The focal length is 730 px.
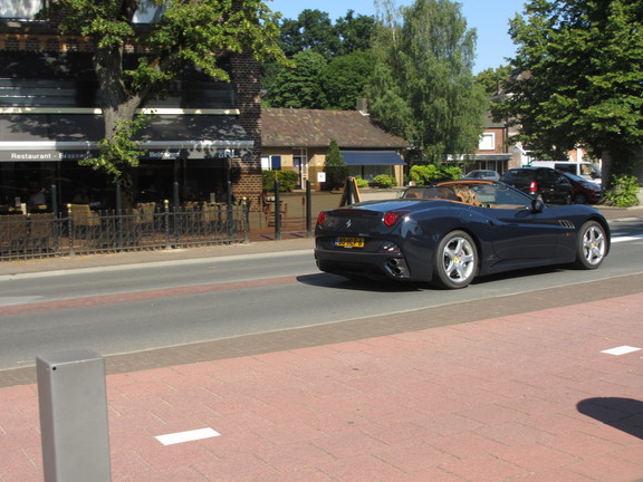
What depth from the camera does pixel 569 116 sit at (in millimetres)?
26761

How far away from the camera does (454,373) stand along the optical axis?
5770 mm

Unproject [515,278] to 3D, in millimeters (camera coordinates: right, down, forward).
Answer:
(2943, 568, 11162)

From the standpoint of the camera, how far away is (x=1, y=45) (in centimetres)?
2049

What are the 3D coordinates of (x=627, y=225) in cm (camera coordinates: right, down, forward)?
(888, -44, 2129)

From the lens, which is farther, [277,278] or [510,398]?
[277,278]

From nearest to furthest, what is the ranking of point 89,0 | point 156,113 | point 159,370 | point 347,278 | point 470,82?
point 159,370 → point 347,278 → point 89,0 → point 156,113 → point 470,82

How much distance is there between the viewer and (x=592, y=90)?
2651 cm

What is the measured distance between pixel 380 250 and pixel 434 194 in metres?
2.01

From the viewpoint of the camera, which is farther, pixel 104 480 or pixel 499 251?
pixel 499 251

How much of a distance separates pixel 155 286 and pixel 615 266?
7664 millimetres

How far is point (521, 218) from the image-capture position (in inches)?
423

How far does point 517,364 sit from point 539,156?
190 feet

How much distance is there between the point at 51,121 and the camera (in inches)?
779

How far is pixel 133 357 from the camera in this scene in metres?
6.73

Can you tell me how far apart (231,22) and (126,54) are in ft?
15.6

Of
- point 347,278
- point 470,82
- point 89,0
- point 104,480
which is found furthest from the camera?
point 470,82

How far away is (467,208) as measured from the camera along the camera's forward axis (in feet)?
33.7

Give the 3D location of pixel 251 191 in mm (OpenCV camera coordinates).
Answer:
(-2252, -1603, 23662)

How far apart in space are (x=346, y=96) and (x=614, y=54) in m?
55.7

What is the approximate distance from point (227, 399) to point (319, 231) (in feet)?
18.2

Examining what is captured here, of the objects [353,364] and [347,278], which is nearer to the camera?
[353,364]

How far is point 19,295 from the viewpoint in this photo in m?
11.5
